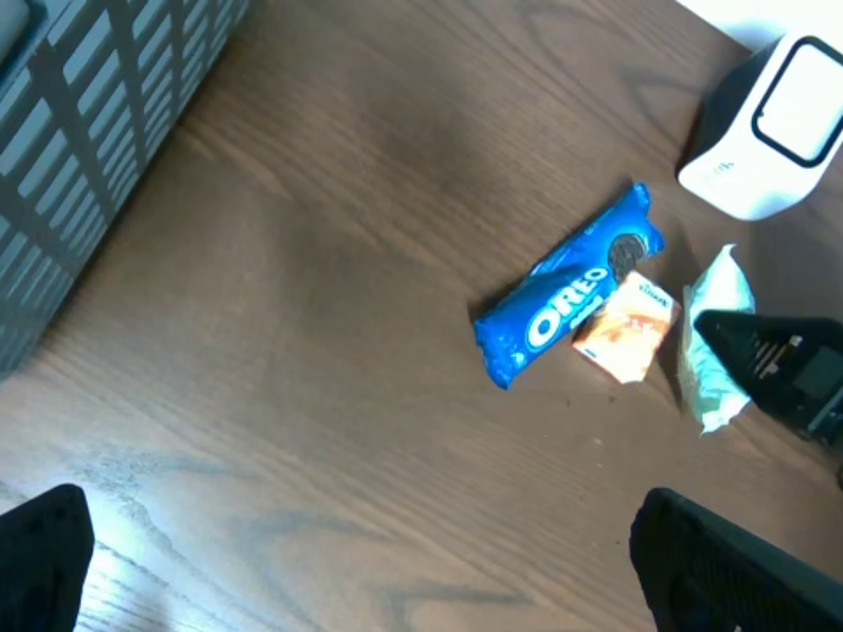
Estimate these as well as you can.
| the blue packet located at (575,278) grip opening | 5.4cm |
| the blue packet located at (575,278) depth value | 41.4cm |
